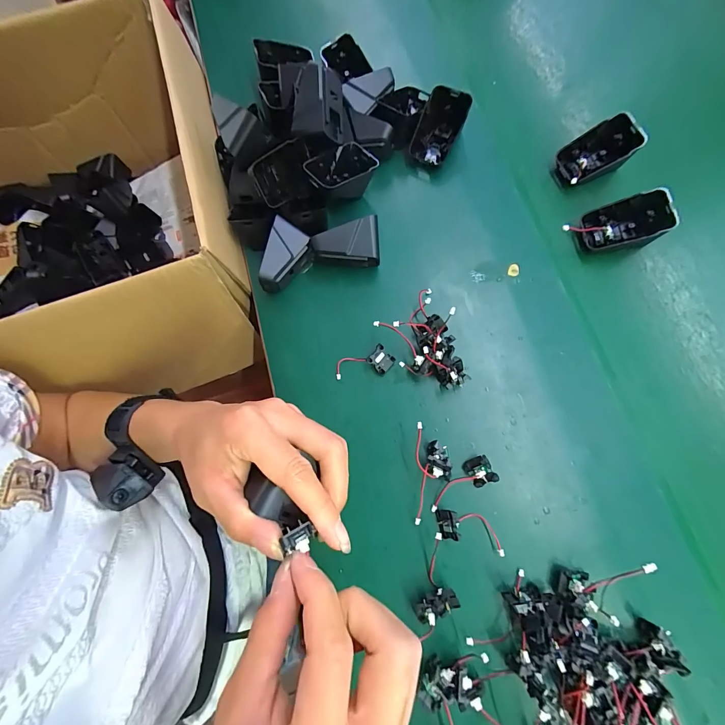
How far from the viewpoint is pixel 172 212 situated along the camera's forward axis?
0.564 m

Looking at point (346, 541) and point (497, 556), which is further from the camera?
point (497, 556)

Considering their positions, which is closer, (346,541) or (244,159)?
(346,541)

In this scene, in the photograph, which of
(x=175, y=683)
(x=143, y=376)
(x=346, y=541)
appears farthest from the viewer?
(x=143, y=376)

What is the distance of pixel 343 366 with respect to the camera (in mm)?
332

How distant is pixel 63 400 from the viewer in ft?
1.074

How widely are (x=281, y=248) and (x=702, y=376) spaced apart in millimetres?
405

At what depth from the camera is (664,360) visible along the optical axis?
320 millimetres

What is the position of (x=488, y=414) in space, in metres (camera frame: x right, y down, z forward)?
(0.113, 0.047, 0.312)

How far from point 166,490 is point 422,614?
0.878 ft

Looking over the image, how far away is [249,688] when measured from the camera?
0.152 m

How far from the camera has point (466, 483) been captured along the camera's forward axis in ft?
0.984

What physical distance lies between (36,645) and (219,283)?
10.68 inches

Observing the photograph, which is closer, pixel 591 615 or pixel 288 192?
pixel 591 615

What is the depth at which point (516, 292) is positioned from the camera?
33.8cm

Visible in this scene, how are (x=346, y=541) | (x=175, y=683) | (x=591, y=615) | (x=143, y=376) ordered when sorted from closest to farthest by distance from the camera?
(x=346, y=541) < (x=591, y=615) < (x=175, y=683) < (x=143, y=376)

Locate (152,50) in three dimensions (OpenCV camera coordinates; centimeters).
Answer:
(-25.6, -38.1, 42.2)

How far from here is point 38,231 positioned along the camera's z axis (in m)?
0.543

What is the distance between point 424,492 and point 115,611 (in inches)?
10.37

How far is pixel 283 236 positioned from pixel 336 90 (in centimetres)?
15.1

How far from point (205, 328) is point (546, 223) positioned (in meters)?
0.369

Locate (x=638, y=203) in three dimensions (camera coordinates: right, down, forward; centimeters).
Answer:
(26.1, -15.0, 32.7)

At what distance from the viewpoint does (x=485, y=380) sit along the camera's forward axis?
0.320 m
